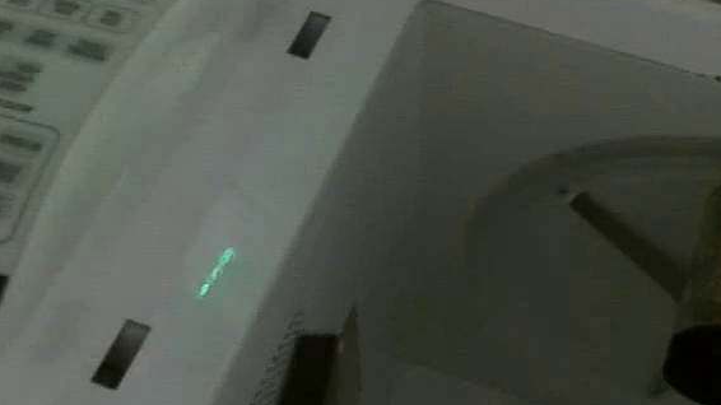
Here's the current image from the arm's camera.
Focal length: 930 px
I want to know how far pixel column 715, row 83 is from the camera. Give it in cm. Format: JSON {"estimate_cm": 36.3}
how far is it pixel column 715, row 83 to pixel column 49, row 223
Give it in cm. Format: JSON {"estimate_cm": 25.0}
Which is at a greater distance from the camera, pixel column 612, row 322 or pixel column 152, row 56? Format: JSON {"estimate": "pixel column 612, row 322"}
